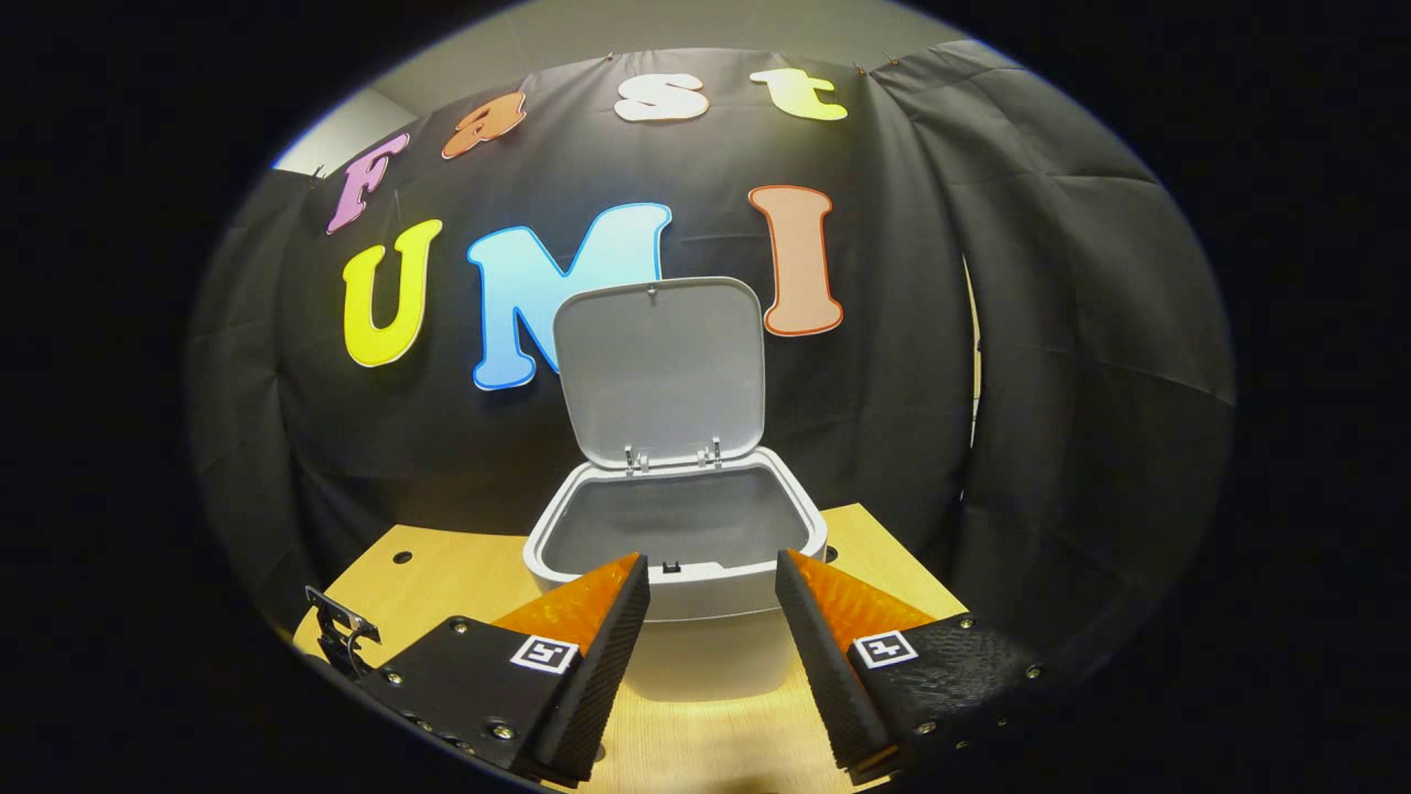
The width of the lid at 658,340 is 18.0 cm.
